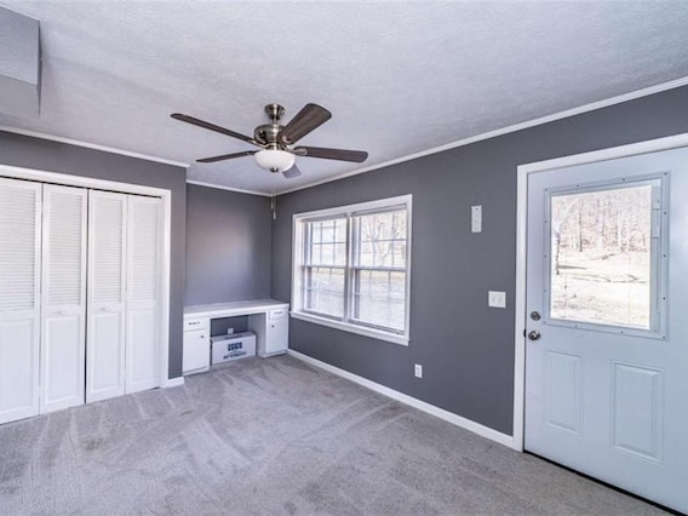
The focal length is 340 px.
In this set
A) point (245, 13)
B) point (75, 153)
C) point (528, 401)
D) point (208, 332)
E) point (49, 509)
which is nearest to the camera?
point (245, 13)

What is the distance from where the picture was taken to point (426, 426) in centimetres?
292

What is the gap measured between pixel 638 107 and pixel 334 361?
358 centimetres

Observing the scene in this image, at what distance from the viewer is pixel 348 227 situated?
13.5ft

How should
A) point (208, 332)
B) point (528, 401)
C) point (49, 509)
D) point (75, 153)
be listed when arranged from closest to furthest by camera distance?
1. point (49, 509)
2. point (528, 401)
3. point (75, 153)
4. point (208, 332)

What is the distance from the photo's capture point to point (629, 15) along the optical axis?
1.45 meters

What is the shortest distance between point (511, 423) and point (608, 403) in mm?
678

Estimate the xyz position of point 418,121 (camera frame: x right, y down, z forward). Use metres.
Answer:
(0.56, -1.03, 2.57)

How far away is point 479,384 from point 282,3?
114 inches

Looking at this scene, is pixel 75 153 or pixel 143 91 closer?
pixel 143 91

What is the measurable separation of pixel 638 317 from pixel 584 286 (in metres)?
0.33

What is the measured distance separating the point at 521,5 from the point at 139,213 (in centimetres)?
357

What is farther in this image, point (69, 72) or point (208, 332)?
point (208, 332)

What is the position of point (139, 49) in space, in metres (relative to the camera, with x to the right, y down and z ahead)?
(-1.02, -1.04, 1.67)

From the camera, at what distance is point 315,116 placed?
1767 mm

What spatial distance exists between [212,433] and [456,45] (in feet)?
10.2

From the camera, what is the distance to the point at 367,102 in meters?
2.24

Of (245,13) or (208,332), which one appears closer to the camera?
(245,13)

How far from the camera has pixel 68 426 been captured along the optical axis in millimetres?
2757

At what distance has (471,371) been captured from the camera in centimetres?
289

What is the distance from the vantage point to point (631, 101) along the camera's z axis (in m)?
2.13

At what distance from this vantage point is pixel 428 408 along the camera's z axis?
3.19 m

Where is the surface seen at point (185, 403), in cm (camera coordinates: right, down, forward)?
(-152, 141, 324)
